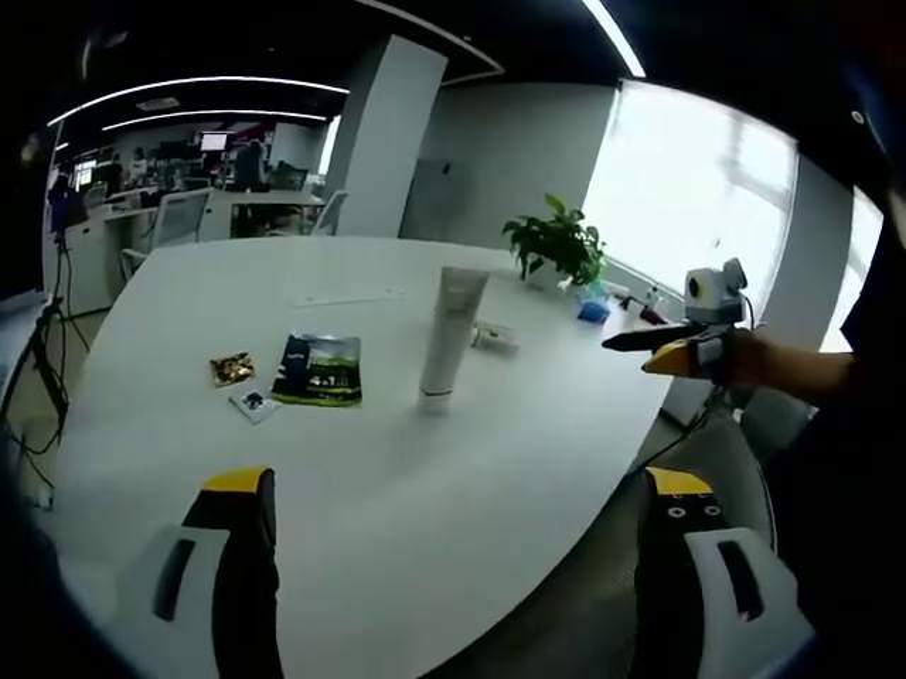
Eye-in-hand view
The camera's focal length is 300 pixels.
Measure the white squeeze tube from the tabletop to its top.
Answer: I'd say 17.9 cm.
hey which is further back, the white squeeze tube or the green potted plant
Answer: the green potted plant
